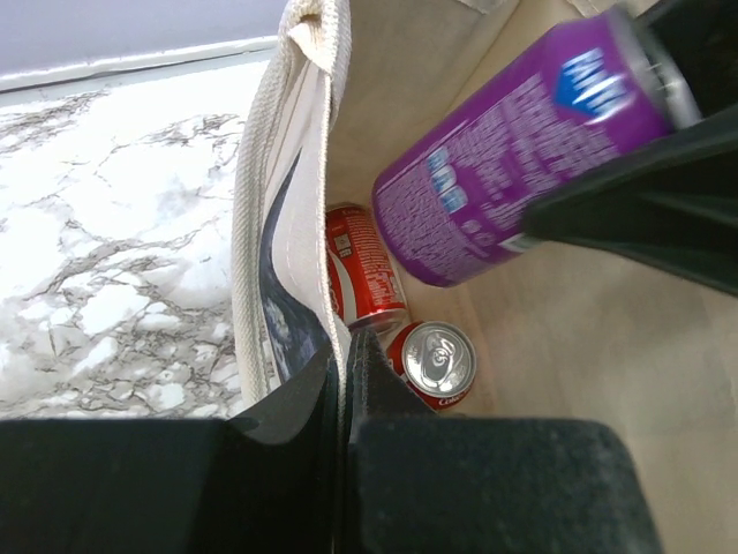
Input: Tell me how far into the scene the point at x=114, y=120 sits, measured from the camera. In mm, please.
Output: 473 mm
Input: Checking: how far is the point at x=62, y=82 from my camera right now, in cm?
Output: 48.4 cm
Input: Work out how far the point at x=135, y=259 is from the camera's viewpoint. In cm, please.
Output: 42.1 cm
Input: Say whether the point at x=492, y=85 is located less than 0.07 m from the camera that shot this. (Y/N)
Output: N
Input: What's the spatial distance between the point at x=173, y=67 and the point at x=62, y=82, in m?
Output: 0.115 m
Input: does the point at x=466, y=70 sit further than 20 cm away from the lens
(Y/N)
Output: Y
